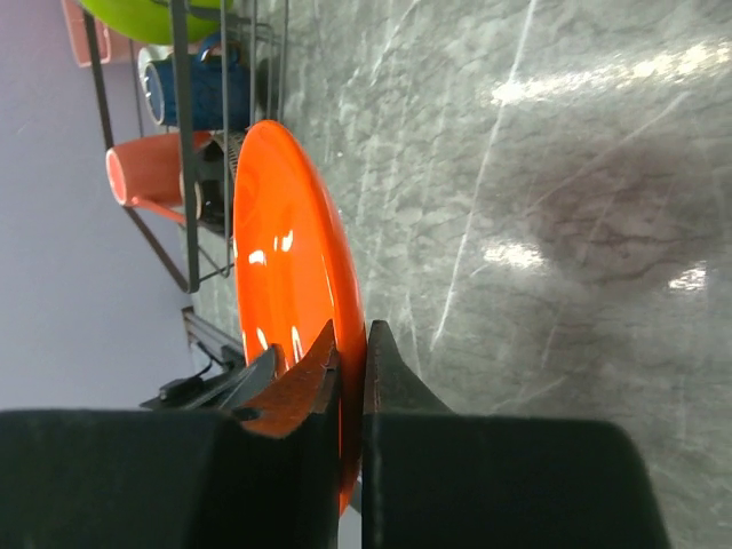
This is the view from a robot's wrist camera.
the point at (708,415) z distance from camera: 8.1 inches
lens-to-point at (427,288) distance: 13.0 inches
the point at (88,366) camera depth: 30.5 inches
depth of the point at (247,375): 8.0 inches
Euclidean the point at (708,415)–the point at (247,375): 8.4 inches
the point at (379,273) z distance from camera: 14.6 inches
the point at (345,405) distance from the point at (708,446): 7.9 inches
